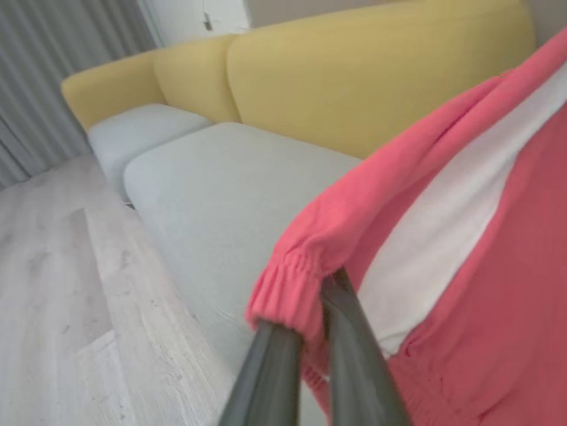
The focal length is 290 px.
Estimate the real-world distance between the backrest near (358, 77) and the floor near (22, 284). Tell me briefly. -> The distance from the backrest near (358, 77) to the floor near (22, 284) is 1639 mm.
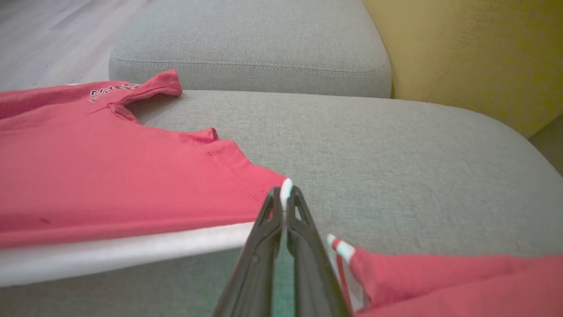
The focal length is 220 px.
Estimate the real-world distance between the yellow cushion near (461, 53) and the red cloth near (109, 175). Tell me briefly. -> The distance from the yellow cushion near (461, 53) to the red cloth near (109, 175) is 463 mm.
